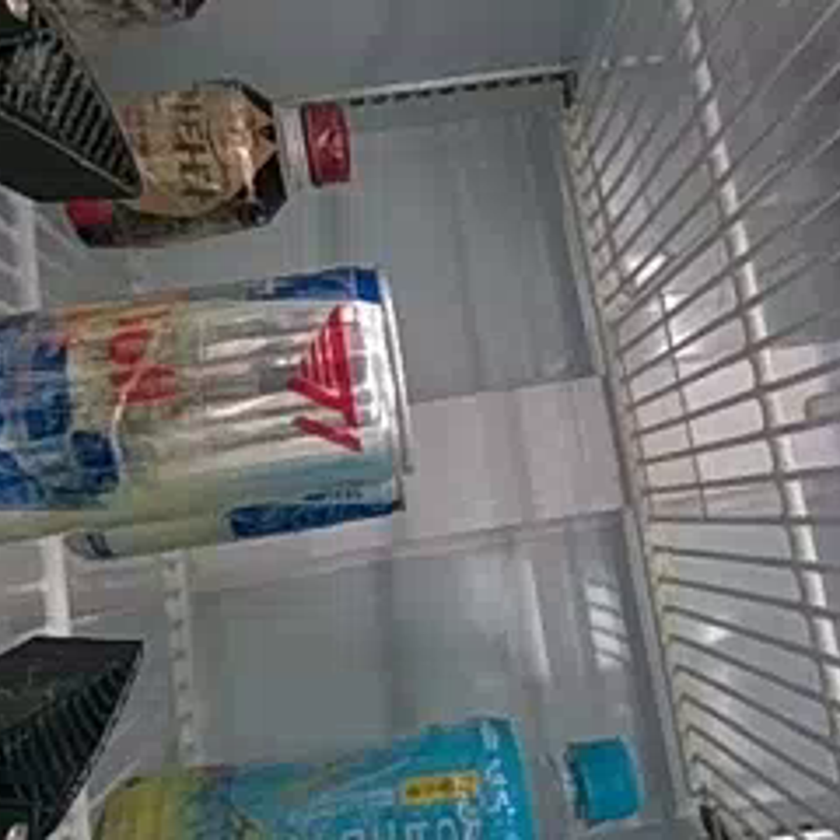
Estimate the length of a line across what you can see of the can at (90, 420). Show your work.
Physical span ≈ 4.8 cm
Opposite edges: (76, 310), (104, 525)
Span in the image = √((104 - 76)² + (525 - 310)²) = 217 px
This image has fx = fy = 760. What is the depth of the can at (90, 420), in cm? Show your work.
Distance = focal length × physical span / span in the image = 760 × 4.8 / 217 = 16.8 cm
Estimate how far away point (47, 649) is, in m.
0.162
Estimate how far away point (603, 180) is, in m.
0.456
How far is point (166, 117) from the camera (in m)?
0.320
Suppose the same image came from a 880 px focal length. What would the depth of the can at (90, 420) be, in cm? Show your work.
Distance = focal length × physical span / span in the image = 880 × 4.8 / 217 = 19.5 cm
